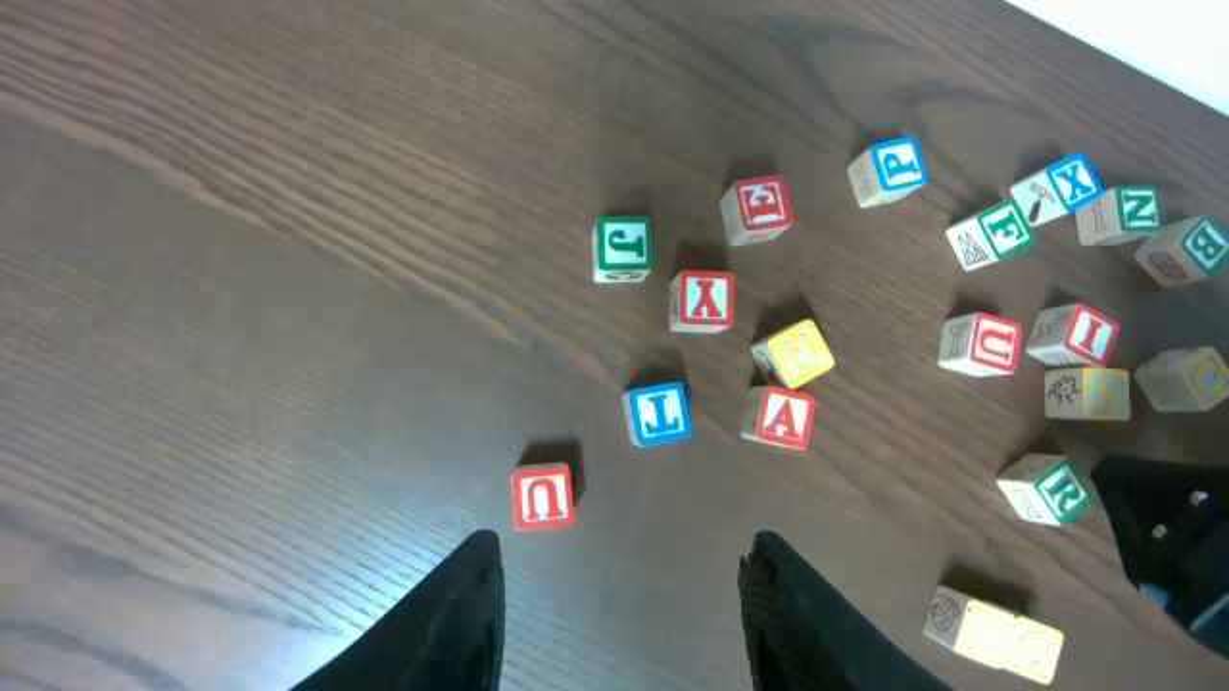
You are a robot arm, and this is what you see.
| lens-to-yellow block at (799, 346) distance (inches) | 13.6 |
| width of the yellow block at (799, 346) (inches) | 1.2 |
